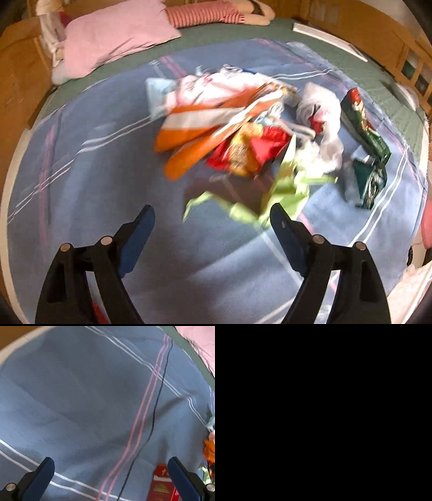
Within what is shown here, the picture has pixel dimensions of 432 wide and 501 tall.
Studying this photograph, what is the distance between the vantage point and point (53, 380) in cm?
20.5

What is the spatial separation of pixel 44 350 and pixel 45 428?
14.1cm

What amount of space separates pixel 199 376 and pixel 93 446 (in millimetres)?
542

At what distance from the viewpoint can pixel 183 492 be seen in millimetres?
74

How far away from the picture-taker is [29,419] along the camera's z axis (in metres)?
0.170

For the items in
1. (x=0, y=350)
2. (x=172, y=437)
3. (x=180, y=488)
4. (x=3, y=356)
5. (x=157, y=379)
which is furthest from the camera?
(x=157, y=379)

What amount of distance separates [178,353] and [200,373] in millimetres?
159

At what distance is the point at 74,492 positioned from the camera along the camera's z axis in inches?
6.55

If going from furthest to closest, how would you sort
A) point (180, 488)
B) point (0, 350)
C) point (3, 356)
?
1. point (3, 356)
2. point (0, 350)
3. point (180, 488)

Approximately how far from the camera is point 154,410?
283 mm

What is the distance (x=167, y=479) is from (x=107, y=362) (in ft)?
0.807

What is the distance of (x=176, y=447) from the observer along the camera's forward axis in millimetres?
282

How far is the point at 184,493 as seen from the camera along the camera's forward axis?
0.237 ft

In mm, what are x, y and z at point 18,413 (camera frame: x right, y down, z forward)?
(-124, -1, 165)

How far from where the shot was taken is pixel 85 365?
0.241m

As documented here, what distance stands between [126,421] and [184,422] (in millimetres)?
189

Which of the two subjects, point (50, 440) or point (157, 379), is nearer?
point (50, 440)

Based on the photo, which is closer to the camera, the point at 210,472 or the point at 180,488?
the point at 180,488

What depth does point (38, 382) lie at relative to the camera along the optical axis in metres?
0.192

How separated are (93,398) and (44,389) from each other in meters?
0.080

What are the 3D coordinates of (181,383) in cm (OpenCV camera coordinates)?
(22.5, -9.3, 37.5)

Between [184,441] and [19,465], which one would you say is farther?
[184,441]

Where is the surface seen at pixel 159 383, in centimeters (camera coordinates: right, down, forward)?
(12.5, -7.5, 31.9)
